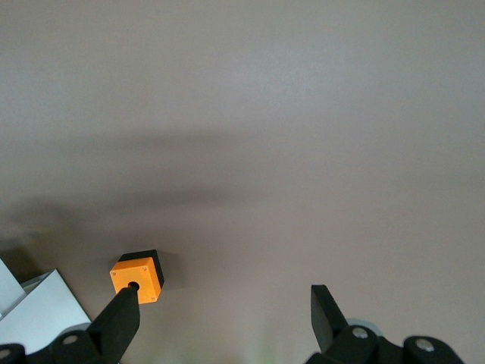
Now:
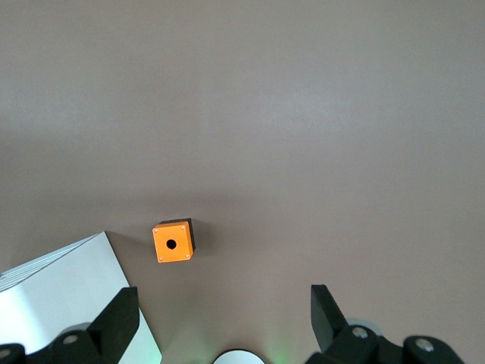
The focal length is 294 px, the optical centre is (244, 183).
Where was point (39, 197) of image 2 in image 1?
out of view
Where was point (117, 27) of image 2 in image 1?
[33, 18]
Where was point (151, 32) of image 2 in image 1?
[82, 26]
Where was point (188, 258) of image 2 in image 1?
[154, 299]
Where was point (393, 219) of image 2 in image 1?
[385, 238]
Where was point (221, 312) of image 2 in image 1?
[199, 343]
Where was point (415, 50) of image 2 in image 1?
[417, 42]
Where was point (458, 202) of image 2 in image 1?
[456, 216]
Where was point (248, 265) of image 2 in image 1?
[225, 295]
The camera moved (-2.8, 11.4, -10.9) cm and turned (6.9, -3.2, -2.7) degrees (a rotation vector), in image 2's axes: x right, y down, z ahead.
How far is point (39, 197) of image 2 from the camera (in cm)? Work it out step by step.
Match in image 1: out of view, so can't triangulate
Estimated depth ≈ 69.6 cm
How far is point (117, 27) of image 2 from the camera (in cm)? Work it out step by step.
Match in image 1: (33, 18)
Lens distortion: small
Without the rotation = (33, 18) rotated by (-6.9, 3.2, 2.7) degrees = (74, 58)
Shift in x = 74 - 117 = -43 px
Pixels from centre = 74 - 244 = -170 px
Depth = (focal length * move right - pixels from centre * move ahead) / shift = (294 * (-2.8) - (-170) * (-10.9)) / (-43) = (-823.2 - 1853) / (-43) = -2676.2 / (-43) = 62.2 cm
